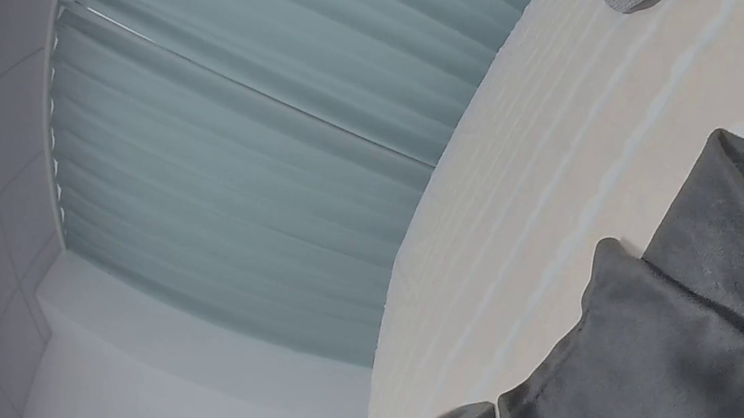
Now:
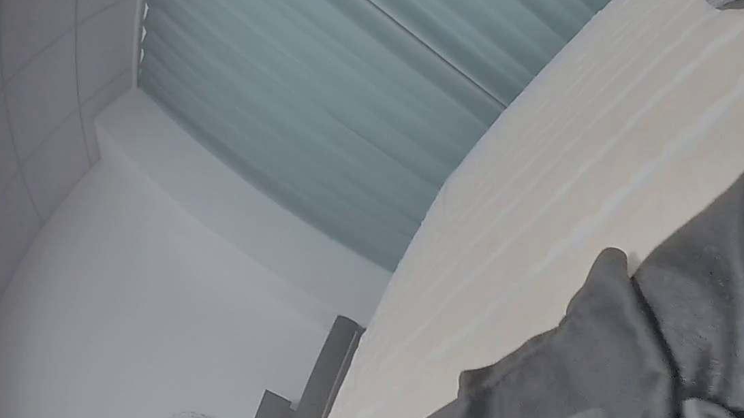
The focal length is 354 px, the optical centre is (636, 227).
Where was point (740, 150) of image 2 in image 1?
[695, 125]
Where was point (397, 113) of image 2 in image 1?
[328, 203]
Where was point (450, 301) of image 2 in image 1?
[450, 365]
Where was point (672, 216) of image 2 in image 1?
[654, 202]
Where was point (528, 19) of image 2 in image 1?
[433, 75]
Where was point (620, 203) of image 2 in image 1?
[597, 210]
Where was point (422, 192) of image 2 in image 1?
[375, 276]
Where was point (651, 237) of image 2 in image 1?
[643, 227]
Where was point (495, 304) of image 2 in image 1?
[503, 347]
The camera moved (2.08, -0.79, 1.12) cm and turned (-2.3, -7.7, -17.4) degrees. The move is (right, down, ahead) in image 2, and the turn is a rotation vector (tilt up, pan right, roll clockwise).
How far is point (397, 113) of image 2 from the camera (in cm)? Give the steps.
Same point in image 1: (328, 203)
Lens distortion: too large to triangulate
Estimated depth ~ 148.8 cm
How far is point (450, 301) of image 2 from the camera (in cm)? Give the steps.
Same point in image 1: (450, 365)
Lens distortion: too large to triangulate
Estimated depth ~ 37.0 cm
